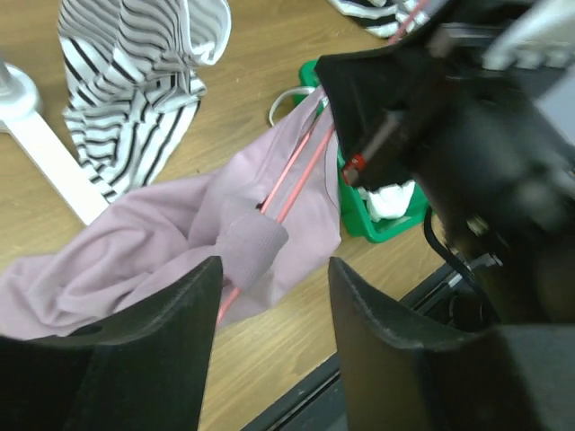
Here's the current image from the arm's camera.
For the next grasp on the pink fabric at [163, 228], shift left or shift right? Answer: left
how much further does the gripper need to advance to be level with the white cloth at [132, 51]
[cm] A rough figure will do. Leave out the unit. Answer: 21
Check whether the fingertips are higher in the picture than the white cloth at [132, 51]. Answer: Nope.
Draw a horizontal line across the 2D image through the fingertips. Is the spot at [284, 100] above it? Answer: Yep.
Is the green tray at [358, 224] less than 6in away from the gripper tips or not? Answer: Nope.
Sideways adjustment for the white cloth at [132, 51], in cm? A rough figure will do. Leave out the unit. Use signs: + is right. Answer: -12
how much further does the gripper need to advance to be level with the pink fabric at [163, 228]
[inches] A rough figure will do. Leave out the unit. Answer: 6
